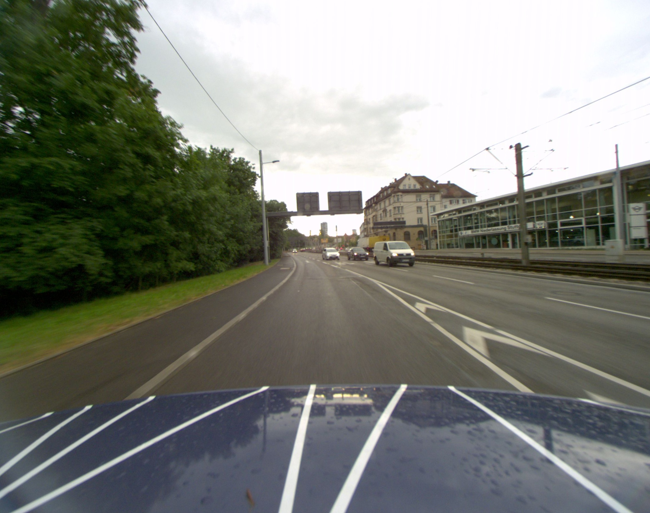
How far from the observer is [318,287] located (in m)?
11.3

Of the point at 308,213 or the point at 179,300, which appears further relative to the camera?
the point at 308,213

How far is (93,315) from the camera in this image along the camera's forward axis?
7125 millimetres

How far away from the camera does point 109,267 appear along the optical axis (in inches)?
351

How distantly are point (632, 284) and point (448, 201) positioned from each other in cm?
7424

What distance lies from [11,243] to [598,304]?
1622cm

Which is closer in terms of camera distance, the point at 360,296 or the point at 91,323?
the point at 91,323

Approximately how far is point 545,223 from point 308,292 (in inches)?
1569

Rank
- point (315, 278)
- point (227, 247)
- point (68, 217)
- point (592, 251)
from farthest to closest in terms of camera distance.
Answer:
point (592, 251), point (227, 247), point (315, 278), point (68, 217)

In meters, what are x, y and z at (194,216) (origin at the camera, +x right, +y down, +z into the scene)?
(-6.65, -2.04, 13.34)

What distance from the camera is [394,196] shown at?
76.0m

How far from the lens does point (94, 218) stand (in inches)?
386

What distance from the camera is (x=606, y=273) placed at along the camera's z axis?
1167cm

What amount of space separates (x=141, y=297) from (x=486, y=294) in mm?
12690

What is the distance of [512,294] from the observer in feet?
28.0

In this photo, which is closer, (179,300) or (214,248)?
(179,300)

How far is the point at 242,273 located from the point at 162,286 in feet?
14.7

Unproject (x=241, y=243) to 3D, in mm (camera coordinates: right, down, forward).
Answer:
(-7992, -1232, 25119)

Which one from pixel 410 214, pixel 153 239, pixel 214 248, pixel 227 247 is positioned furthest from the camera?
pixel 410 214

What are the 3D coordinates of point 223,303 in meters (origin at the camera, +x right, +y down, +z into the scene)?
(-3.10, 1.43, 8.09)

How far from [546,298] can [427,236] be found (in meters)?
56.5

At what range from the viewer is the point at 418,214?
7619 cm

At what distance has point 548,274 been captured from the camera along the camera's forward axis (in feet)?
41.9
